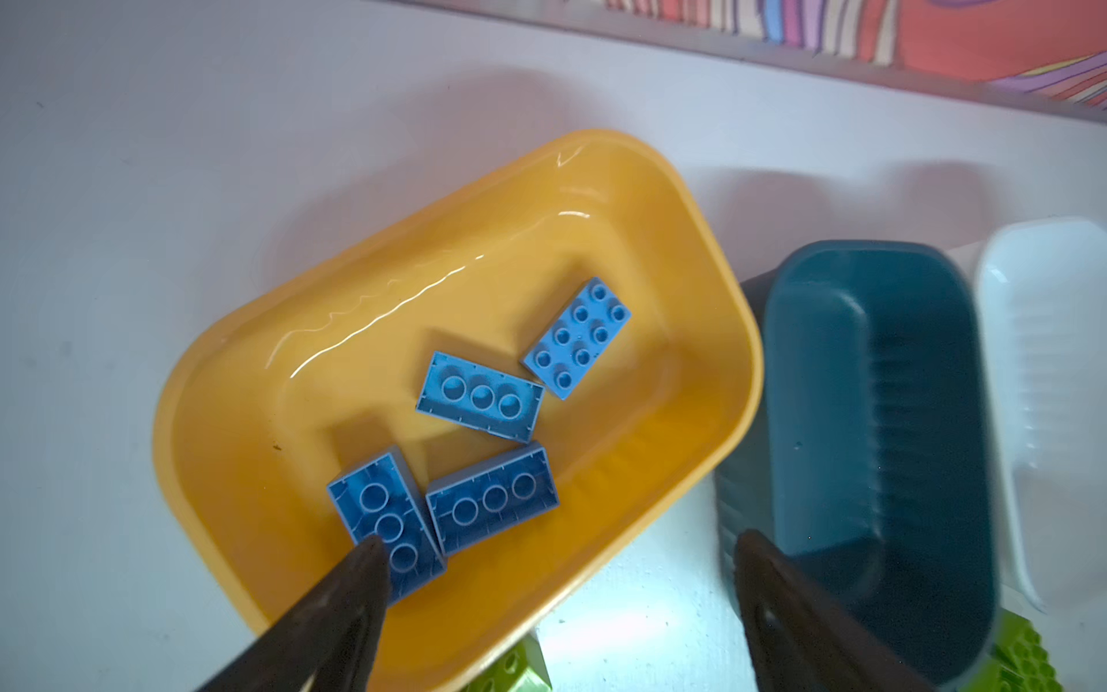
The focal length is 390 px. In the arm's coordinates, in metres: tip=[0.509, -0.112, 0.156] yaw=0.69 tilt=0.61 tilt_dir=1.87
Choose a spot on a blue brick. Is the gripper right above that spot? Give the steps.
Blue brick: at (486, 498)
Spot straight below the gripper: (497, 465)
Offset right in the image ~ -0.006 m
Offset up in the image ~ -0.016 m
Image right, in the arm's axes = (cos(yaw), sin(yaw)) = (cos(0.69), sin(0.69)) = (0.771, 0.637)
Image up, in the arm's axes = (-sin(yaw), cos(yaw)) = (-0.637, 0.771)
Move = offset right * image right + offset up * image up = -0.006 * (0.771, 0.637) + (-0.016) * (-0.637, 0.771) = (0.006, -0.016) m
Goal = tip + move = (0.509, -0.112) + (0.006, -0.016) = (0.515, -0.128) m
Distance to move = sqrt(0.006**2 + (-0.016)**2) = 0.017 m
Lined up (within 0.02 m)? 0.017 < 0.02, so yes
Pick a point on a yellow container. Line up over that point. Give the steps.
Yellow container: at (290, 392)
Spot straight below the gripper: (497, 465)
Offset right in the image ~ -0.103 m
Offset up in the image ~ 0.037 m
Image right, in the arm's axes = (cos(yaw), sin(yaw)) = (cos(0.69), sin(0.69)) = (0.771, 0.637)
Image up, in the arm's axes = (-sin(yaw), cos(yaw)) = (-0.637, 0.771)
Move = offset right * image right + offset up * image up = -0.103 * (0.771, 0.637) + 0.037 * (-0.637, 0.771) = (-0.103, -0.037) m
Goal = tip + move = (0.509, -0.112) + (-0.103, -0.037) = (0.406, -0.149) m
Distance to move = sqrt((-0.103)**2 + (-0.037)**2) = 0.109 m
Lined up before moving (within 0.02 m)? 0.109 >= 0.02, so no
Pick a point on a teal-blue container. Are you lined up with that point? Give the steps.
Teal-blue container: at (866, 500)
Spot straight below the gripper: (497, 465)
Offset right in the image ~ 0.281 m
Offset up in the image ~ -0.046 m
Image right, in the arm's axes = (cos(yaw), sin(yaw)) = (cos(0.69), sin(0.69)) = (0.771, 0.637)
Image up, in the arm's axes = (-sin(yaw), cos(yaw)) = (-0.637, 0.771)
Move = offset right * image right + offset up * image up = 0.281 * (0.771, 0.637) + (-0.046) * (-0.637, 0.771) = (0.246, 0.144) m
Goal = tip + move = (0.509, -0.112) + (0.246, 0.144) = (0.755, 0.032) m
Distance to move = sqrt(0.246**2 + 0.144**2) = 0.285 m
Lined up (within 0.02 m)? 0.285 >= 0.02, so no
